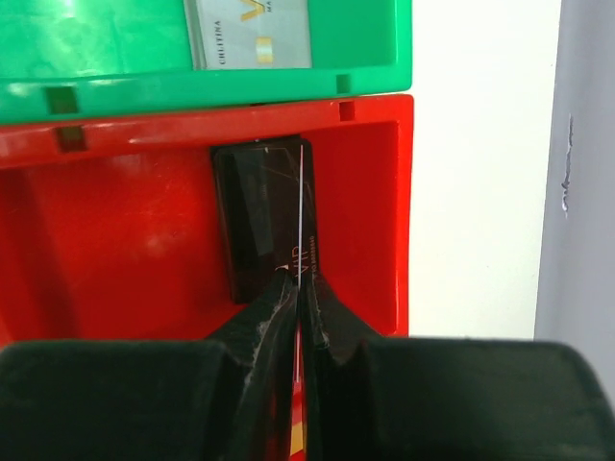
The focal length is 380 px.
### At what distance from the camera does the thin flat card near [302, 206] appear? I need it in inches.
8.4

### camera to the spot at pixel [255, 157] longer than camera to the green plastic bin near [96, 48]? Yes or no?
yes

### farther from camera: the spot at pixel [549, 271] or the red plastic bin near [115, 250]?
spot at pixel [549, 271]

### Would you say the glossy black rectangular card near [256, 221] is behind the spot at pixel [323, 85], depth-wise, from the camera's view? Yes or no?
yes

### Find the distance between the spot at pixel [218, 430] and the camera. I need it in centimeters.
3.9

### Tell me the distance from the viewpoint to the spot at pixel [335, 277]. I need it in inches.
8.6

